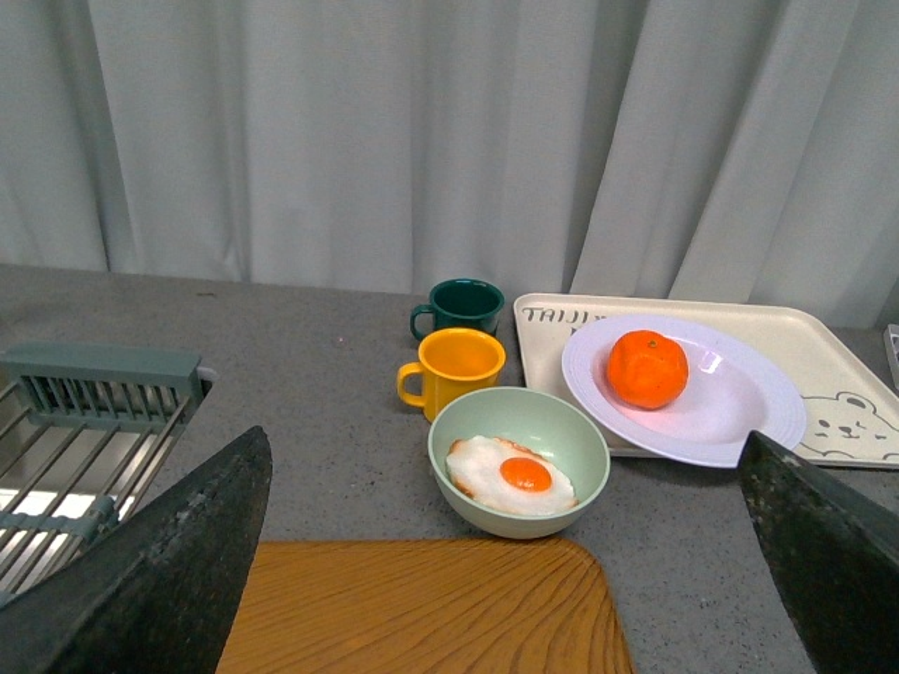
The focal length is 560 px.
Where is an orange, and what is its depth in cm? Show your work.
Location: (648, 371)
Edges: (609, 356), (686, 382)
Span in the image = sqrt((686 - 609)**2 + (382 - 356)**2) = 81 px
Physical span ~ 7.3 cm
Depth = focal length * physical span / span in the image = 560 * 7.3 / 81 = 50.5 cm
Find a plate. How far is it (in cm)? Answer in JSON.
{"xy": [738, 393], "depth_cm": 56.5}
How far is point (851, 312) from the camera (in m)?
0.695
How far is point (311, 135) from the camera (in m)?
0.613
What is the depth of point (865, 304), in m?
0.687
